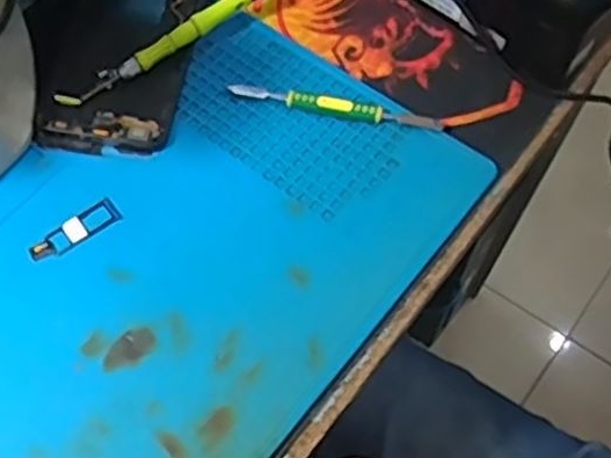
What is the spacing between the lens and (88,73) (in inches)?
17.40

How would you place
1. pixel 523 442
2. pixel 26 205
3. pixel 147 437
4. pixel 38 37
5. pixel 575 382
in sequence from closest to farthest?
pixel 147 437, pixel 26 205, pixel 38 37, pixel 523 442, pixel 575 382

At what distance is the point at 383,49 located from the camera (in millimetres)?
467

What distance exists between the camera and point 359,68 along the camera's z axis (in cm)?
46.0

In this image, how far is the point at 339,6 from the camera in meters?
0.482

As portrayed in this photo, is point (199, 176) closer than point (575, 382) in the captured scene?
Yes

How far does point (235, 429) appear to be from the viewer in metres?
0.356

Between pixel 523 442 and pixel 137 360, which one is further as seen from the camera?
pixel 523 442

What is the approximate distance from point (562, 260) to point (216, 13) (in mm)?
914

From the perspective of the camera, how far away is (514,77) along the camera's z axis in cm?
45.0

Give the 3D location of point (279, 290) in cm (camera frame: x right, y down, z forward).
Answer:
(-1.3, 3.1, 38.7)

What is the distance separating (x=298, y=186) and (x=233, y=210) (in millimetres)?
38

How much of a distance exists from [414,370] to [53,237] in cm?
25.9

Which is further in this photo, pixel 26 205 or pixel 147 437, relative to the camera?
pixel 26 205

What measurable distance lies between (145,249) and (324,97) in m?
0.132

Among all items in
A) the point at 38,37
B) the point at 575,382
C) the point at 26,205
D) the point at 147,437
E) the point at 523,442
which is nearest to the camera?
the point at 147,437

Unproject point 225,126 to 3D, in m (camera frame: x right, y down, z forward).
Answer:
(-0.046, -0.057, 0.436)

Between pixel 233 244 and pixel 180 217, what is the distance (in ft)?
0.108

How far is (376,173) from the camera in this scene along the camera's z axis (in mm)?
424

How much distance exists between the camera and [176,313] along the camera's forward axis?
1.255ft

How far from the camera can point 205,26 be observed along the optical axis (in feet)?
1.460

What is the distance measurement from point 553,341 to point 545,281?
0.140m

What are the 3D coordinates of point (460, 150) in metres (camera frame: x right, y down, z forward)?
(0.083, -0.042, 0.428)
